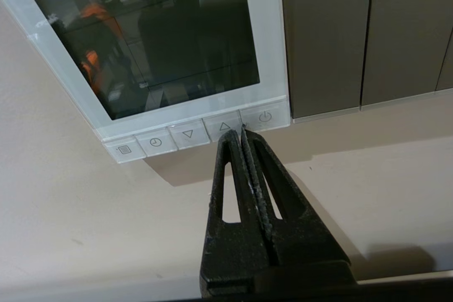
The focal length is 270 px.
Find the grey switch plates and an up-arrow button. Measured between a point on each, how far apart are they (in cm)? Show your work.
Grey switch plates: pixel (408, 50), depth ≈ 9.6 cm
Up-arrow button: pixel (224, 125), depth ≈ 11.5 cm
Gap across the image ≈ 6.9 cm
Depth gap = 11.5 - 9.6 = 1.9 cm
Straight-line distance = sqrt(gap across the image^2 + depth gap^2) = sqrt(6.9^2 + 1.9^2) = 7.2 cm
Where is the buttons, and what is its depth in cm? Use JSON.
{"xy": [191, 134], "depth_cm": 11.9}
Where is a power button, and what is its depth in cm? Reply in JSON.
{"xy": [265, 117], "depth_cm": 11.3}
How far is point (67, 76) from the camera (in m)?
0.099
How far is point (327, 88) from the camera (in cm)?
10.6
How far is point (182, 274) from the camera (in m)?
0.260
